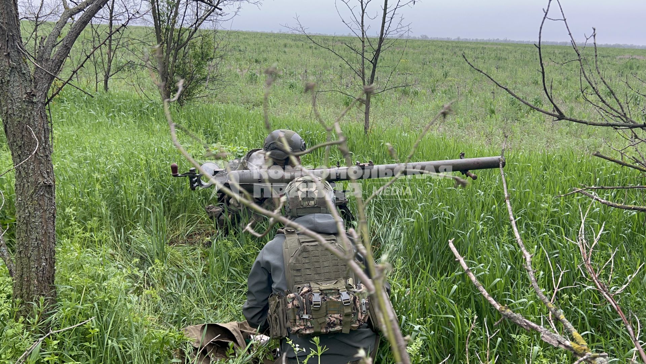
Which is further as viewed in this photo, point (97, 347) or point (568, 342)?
point (97, 347)

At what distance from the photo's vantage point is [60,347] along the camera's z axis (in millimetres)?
2422

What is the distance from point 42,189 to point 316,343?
1679mm

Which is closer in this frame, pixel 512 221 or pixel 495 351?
pixel 512 221

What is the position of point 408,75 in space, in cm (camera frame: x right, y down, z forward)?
(385, -475, 1908)

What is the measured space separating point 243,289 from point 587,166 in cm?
417

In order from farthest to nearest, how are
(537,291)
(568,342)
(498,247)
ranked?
1. (498,247)
2. (537,291)
3. (568,342)

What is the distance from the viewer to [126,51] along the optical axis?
12.2m

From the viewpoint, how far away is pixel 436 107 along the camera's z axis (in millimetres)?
11695

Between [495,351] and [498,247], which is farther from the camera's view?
[498,247]

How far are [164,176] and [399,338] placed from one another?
4.43 m

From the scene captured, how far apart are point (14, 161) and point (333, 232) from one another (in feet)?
5.85

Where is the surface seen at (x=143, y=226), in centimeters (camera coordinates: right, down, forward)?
(-170, 42, 403)

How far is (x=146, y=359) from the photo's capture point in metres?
2.51

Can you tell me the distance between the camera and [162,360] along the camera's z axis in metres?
2.52

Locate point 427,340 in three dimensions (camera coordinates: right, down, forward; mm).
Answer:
(667, 1013, 2721)

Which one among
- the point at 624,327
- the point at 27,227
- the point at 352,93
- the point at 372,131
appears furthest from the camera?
the point at 352,93

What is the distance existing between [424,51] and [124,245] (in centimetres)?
3079

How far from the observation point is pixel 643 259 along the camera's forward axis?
3344mm

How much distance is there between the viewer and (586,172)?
4.81m

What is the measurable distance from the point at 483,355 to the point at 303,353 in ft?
3.68

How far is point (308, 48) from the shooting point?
28.3 meters

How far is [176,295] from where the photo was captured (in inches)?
129
